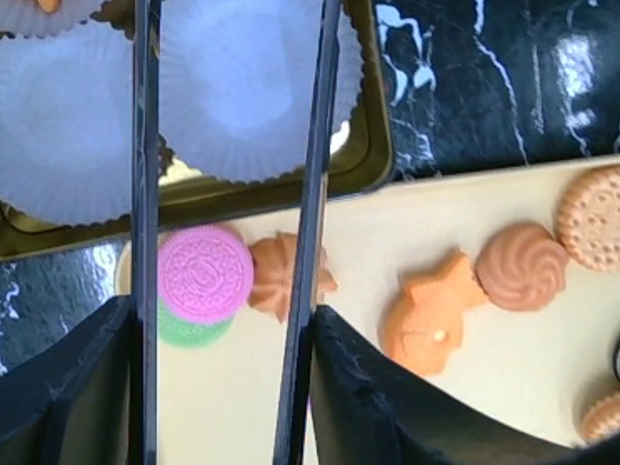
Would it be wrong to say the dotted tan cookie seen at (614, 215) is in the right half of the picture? no
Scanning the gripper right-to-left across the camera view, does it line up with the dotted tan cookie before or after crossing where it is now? before
